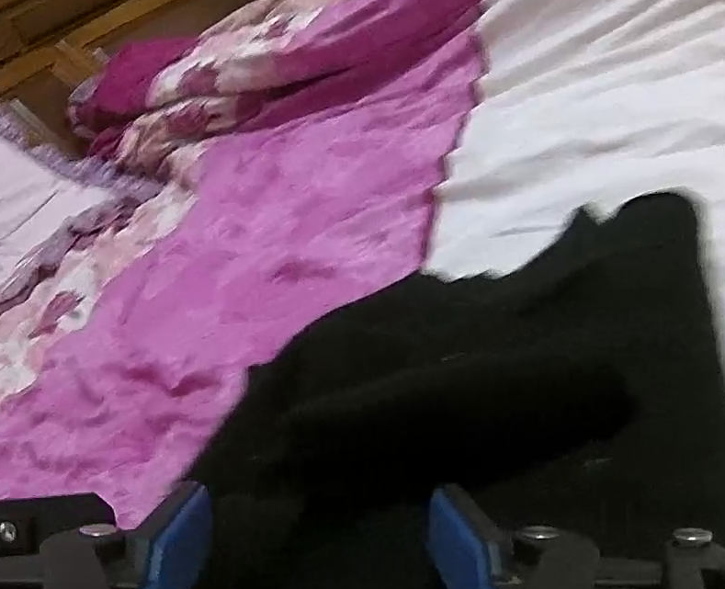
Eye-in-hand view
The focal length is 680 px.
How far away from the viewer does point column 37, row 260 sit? Estimated at 89.8 cm.
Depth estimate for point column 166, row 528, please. It's about 10.7 cm away.
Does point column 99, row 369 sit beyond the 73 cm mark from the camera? no
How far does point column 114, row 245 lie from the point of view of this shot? It's roughly 87.4 cm from the lens.
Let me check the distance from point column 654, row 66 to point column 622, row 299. Estimated: 37.7 cm.
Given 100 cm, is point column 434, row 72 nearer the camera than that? yes
